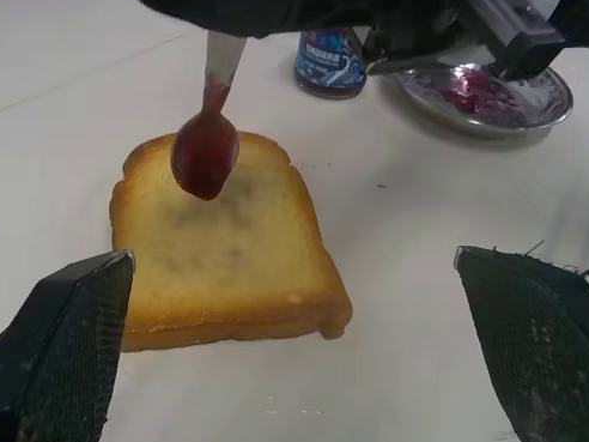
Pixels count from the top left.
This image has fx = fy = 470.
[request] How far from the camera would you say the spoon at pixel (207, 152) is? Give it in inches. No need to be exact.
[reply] about 7 in
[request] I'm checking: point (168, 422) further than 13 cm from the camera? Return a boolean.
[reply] true
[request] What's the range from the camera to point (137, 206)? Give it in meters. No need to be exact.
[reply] about 0.23 m
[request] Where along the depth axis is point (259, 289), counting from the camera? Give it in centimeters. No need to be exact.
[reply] about 21 cm
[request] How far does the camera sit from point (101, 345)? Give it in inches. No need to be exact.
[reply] about 3 in
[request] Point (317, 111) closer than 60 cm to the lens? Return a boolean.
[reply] true
